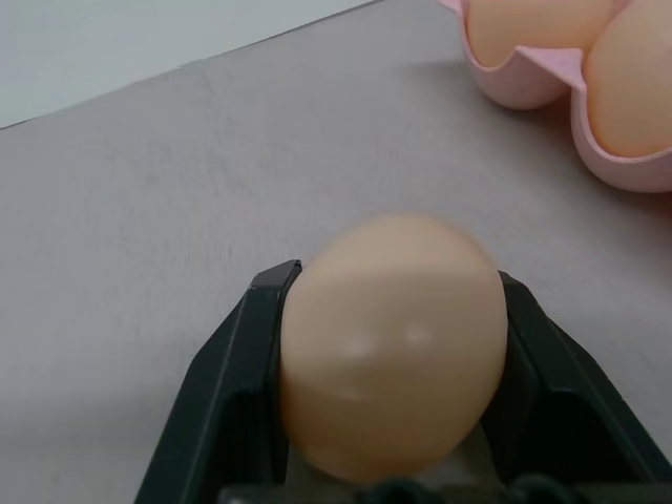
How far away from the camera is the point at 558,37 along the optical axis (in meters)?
0.105

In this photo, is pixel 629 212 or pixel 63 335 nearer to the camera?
pixel 63 335

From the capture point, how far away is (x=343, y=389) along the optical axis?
0.061 m

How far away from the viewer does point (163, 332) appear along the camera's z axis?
94 mm

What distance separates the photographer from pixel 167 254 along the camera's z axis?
0.107 m

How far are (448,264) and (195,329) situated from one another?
59mm

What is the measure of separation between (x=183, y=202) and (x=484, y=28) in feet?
0.326

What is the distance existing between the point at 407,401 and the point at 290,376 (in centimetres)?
1.8

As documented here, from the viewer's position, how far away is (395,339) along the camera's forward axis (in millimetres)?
61

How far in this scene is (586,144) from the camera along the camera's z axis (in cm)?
10.6

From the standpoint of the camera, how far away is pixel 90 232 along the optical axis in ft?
0.363

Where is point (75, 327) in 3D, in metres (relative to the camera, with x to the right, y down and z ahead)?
(-0.060, 0.017, 0.095)

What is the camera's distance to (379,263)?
0.067 meters

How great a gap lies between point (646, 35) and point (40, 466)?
152 millimetres

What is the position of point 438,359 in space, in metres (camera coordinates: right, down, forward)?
(0.015, 0.016, 0.061)

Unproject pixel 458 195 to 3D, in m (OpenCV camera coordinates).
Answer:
(0.035, -0.017, 0.119)

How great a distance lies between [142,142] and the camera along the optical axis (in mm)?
132

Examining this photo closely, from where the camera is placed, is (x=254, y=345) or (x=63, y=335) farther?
(x=63, y=335)

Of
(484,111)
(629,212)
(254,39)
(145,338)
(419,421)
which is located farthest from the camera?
(254,39)

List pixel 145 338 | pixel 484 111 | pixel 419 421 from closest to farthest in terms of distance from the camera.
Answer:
pixel 419 421 < pixel 145 338 < pixel 484 111

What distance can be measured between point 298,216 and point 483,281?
0.060 m

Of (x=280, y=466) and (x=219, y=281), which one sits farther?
(x=219, y=281)
